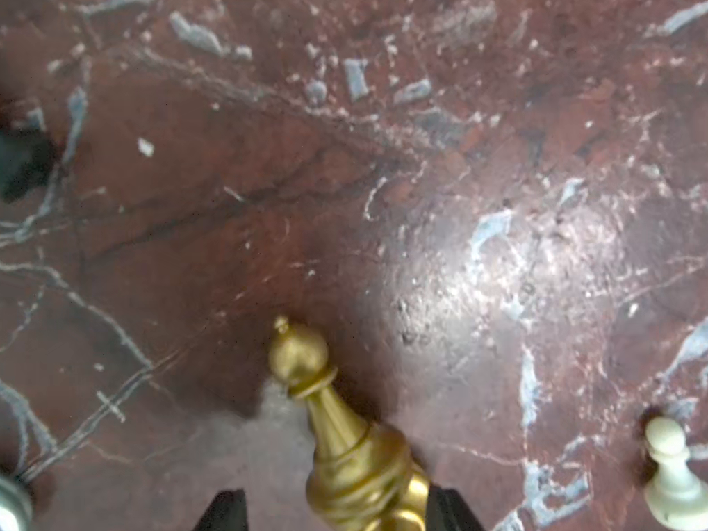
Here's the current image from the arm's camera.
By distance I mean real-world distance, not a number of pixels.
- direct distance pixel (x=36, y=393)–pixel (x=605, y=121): 140 millimeters
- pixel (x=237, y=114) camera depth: 92 millimeters
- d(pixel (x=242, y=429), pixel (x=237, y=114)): 71 millimeters
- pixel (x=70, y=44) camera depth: 84 millimeters
